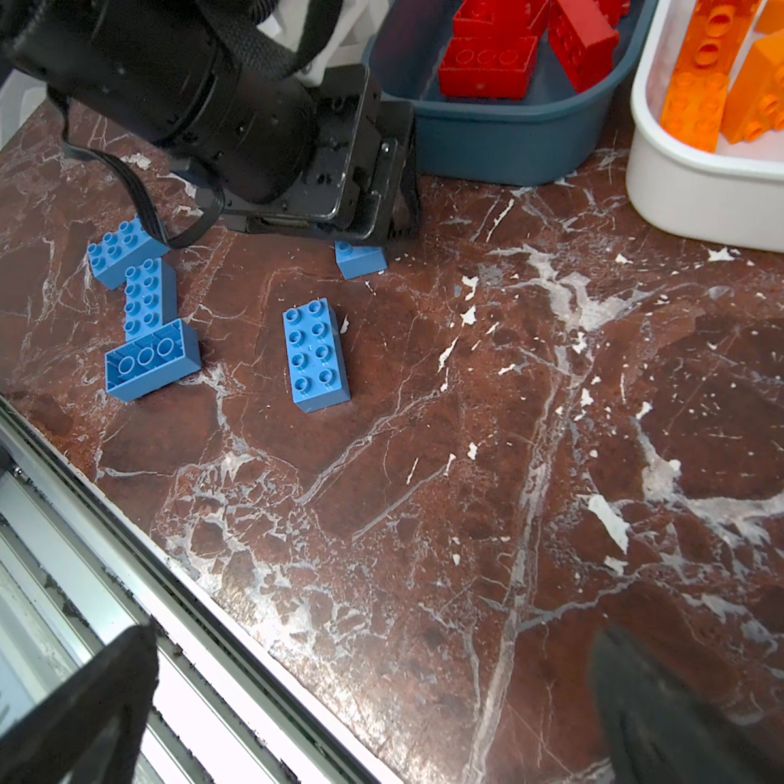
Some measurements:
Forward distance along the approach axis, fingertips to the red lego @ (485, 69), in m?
About 0.315 meters along the axis.
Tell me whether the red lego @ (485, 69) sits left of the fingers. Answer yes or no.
no
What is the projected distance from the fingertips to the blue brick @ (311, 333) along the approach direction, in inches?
8.1 inches forward.
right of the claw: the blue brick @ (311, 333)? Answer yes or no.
no
